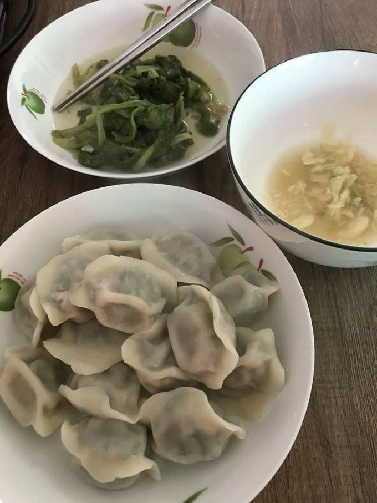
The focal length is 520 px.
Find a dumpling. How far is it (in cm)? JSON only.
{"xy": [203, 336], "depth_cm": 31.4}
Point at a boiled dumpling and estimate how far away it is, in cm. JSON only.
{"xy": [126, 293], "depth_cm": 32.4}
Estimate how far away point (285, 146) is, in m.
0.417
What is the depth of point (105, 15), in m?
0.483
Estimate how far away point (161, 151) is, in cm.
41.5
